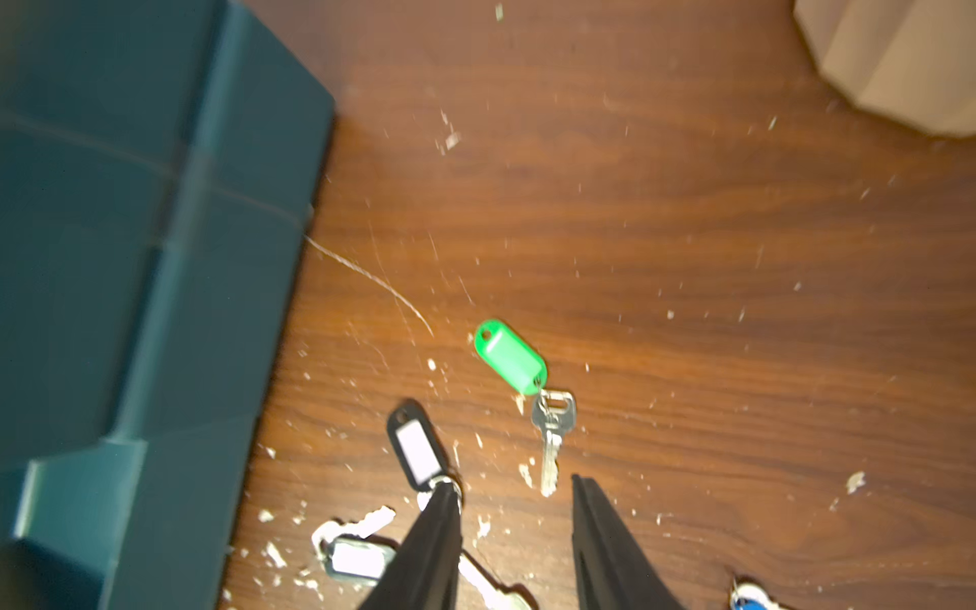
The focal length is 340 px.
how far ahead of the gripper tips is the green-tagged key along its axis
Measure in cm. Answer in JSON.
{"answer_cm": 10.5}
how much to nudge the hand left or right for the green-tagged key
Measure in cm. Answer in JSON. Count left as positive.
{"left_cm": -0.6}
